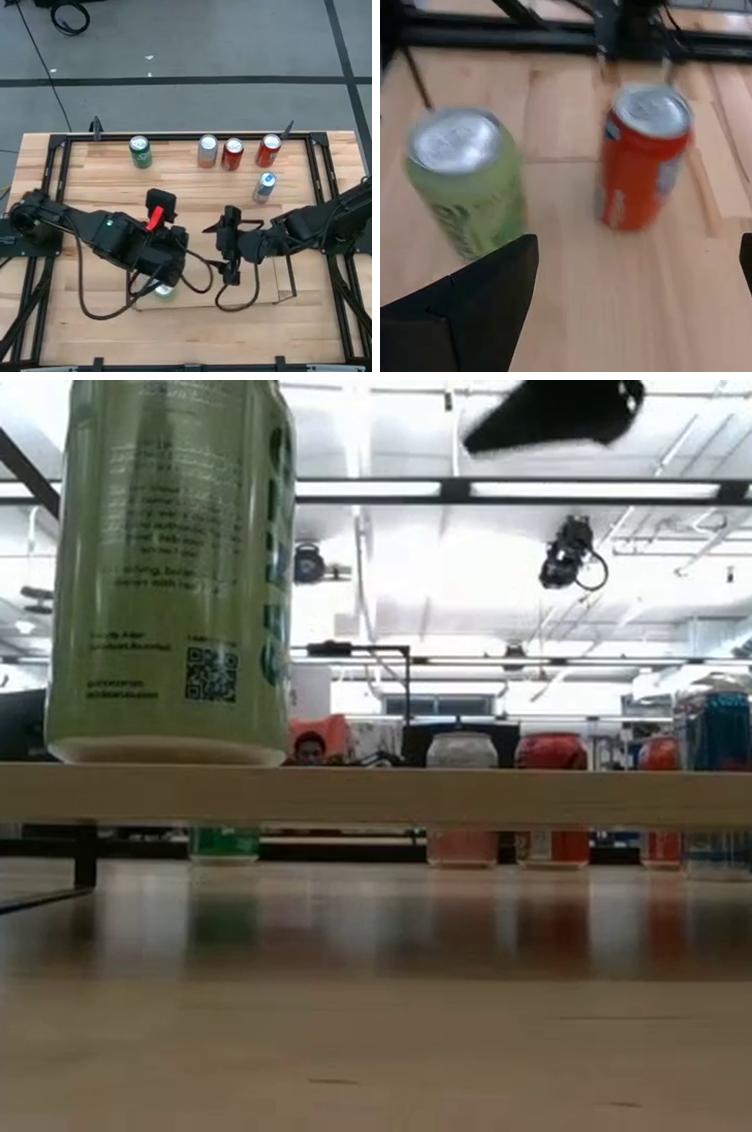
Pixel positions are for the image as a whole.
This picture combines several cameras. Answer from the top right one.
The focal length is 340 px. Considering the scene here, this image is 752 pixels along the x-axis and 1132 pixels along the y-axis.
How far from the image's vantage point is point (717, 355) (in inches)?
10.93

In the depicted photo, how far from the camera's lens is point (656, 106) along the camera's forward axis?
0.223m

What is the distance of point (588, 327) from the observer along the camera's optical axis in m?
0.253

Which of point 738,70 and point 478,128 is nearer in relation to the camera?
point 478,128

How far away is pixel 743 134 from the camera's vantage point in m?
0.443

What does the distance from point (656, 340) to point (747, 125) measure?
0.351 meters

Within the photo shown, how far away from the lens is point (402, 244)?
0.347 m

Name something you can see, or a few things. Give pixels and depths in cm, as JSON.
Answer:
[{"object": "orange can", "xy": [641, 156], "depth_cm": 21.7}]

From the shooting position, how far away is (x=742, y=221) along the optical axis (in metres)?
0.359

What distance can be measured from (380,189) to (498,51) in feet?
0.935

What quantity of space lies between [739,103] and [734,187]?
0.171 meters

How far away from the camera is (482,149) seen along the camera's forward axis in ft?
0.665

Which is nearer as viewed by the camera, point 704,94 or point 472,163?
point 472,163

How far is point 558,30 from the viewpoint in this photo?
553 millimetres

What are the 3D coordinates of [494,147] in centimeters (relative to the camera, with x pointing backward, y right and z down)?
(-20.4, -4.1, -2.3)

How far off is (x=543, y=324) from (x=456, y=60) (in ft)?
1.403

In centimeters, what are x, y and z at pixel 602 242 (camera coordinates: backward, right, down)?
(-29.6, 3.4, 5.0)

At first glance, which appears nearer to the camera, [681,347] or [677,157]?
[677,157]
